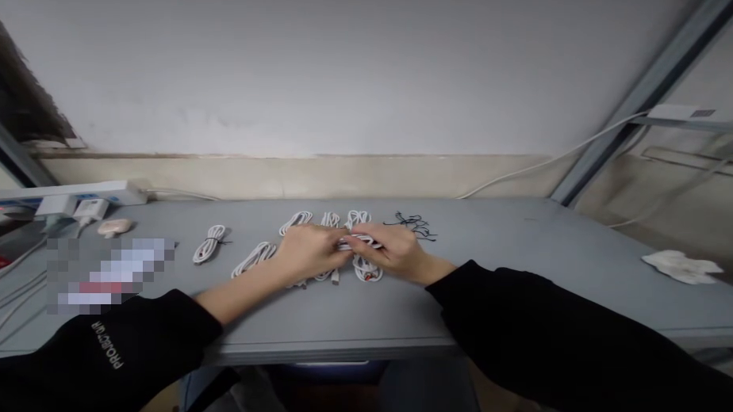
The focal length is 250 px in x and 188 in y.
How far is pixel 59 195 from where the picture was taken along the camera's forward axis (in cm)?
37.3

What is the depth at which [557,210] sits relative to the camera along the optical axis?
635 mm

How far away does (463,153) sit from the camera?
588 millimetres

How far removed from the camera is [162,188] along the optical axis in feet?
1.594

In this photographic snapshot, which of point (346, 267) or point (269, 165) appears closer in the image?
point (346, 267)

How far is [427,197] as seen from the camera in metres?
0.625

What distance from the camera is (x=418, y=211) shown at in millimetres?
540

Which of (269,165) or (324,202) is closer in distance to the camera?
(269,165)

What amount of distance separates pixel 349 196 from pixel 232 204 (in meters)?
0.265

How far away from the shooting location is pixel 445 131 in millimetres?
558

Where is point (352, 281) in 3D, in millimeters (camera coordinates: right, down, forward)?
(-20, 133, 327)

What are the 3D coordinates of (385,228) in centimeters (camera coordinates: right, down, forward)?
(1.8, 3.0, 25.8)

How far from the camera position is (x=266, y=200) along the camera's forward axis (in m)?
0.553

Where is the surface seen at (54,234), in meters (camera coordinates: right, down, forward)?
(-0.532, 0.064, 0.348)

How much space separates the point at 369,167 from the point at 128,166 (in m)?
0.499

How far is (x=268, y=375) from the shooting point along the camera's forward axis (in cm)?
40.2

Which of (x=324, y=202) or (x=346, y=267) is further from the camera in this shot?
(x=324, y=202)

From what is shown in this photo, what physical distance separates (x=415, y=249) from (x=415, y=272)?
4.6cm

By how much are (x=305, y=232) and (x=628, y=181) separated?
0.823 m

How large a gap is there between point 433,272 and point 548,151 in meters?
0.507

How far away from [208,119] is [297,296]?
0.444 meters
